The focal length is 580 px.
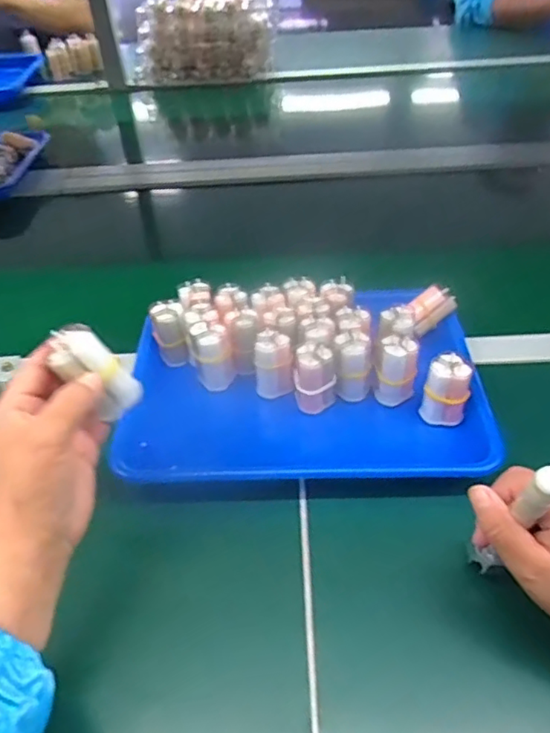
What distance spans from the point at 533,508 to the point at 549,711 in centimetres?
17.3

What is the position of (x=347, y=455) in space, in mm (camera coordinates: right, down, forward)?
(72, 88, 578)

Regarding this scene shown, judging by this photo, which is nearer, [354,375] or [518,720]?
[518,720]

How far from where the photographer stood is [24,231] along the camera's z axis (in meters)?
0.98

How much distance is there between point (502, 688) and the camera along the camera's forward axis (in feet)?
1.41

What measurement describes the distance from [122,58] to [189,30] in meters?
0.16

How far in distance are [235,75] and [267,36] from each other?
0.351 feet

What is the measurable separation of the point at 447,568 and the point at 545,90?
4.350 ft

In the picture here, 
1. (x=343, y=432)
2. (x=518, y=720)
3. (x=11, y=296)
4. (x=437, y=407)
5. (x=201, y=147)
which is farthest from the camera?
(x=201, y=147)

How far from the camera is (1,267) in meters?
0.99

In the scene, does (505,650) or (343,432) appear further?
(343,432)

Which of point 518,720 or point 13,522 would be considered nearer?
point 13,522

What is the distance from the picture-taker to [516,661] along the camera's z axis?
0.42m

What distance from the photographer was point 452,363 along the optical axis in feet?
1.66

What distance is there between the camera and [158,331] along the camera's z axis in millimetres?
595

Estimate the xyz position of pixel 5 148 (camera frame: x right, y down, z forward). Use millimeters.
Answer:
(-455, -369, 988)

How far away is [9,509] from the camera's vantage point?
0.35m

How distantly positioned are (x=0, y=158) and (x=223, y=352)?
651 millimetres

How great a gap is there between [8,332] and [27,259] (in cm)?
13.7

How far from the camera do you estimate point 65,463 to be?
0.37 metres

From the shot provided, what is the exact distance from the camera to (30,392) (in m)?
0.39

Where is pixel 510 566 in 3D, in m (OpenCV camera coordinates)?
(0.147, 0.124, 0.364)

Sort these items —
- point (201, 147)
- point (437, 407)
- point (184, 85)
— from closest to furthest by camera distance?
1. point (437, 407)
2. point (184, 85)
3. point (201, 147)
